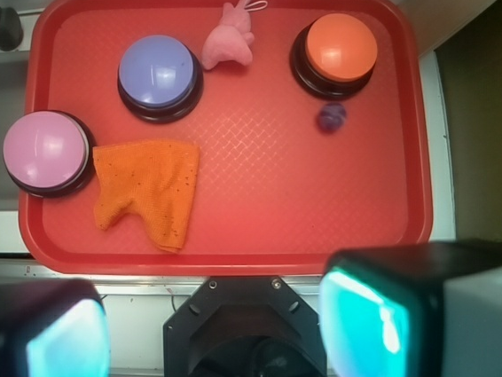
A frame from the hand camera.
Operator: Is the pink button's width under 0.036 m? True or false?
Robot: false
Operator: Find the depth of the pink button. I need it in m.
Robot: 0.258
